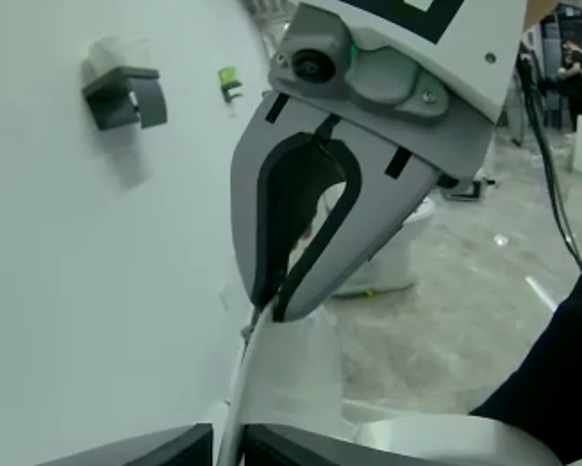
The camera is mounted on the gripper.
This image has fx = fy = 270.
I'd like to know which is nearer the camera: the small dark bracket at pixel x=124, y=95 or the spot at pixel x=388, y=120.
the spot at pixel x=388, y=120
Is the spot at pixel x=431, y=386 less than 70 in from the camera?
yes
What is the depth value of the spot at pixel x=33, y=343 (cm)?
24.9 cm
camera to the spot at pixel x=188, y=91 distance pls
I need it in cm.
102.0 cm
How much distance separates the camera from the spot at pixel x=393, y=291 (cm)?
136.7 cm
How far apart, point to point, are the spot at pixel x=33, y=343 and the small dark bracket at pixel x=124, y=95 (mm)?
511 mm
